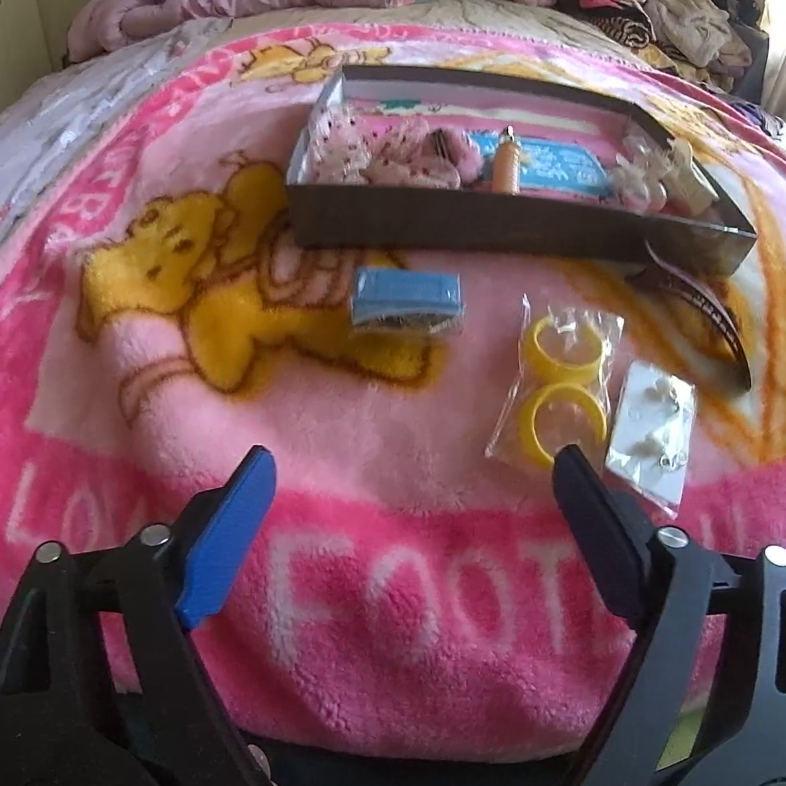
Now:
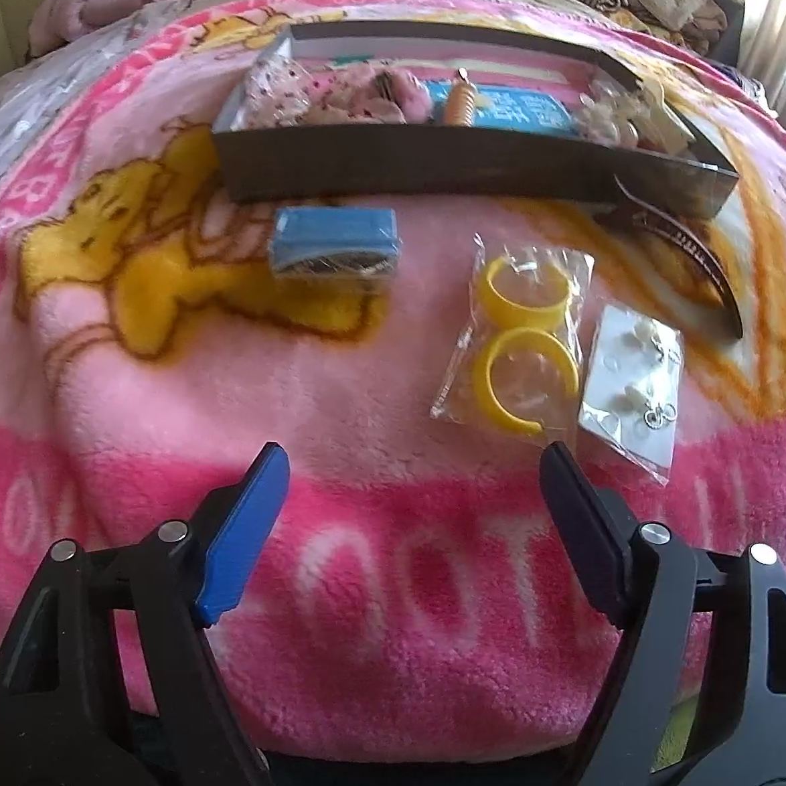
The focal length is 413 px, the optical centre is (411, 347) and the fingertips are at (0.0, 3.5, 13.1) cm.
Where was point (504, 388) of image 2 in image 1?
[544, 434]
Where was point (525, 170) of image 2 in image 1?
[566, 234]
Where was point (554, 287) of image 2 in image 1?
[590, 346]
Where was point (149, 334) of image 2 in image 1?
[227, 369]
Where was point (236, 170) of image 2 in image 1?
[305, 219]
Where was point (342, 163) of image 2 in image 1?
[403, 221]
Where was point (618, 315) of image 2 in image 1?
[643, 371]
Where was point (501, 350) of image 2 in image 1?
[543, 401]
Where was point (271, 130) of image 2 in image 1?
[341, 186]
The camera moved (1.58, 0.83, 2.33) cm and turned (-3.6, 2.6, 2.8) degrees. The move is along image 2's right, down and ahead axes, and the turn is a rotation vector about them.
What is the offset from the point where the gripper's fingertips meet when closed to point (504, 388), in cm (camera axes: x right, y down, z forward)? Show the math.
Match in image 1: (544, 434)
Lens distortion: too large to triangulate
Estimated depth ~ 13.3 cm
Right of the camera = (x - centre x) * depth / focal length = (504 - 411) * 13.3 / 413 = 3.0 cm
Down from the camera = (y - centre y) * depth / focal length = (388 - 347) * 13.3 / 413 = 1.3 cm
Offset = (right, down, depth) - fingertips = (3.0, 1.3, 13.3) - (0.0, 3.5, 13.1) = (3.0, -2.2, 0.2) cm
Between the fingers? no
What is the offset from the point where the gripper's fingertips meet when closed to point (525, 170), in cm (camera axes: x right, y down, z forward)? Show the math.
Match in image 1: (566, 234)
Lens distortion: too large to triangulate
Estimated depth ~ 18.2 cm
Right of the camera ~ 5.5 cm
Down from the camera ~ -8.6 cm
Offset = (right, down, depth) - fingertips = (5.5, -8.6, 18.2) - (0.0, 3.5, 13.1) = (5.5, -12.1, 5.1) cm
Between the fingers? no
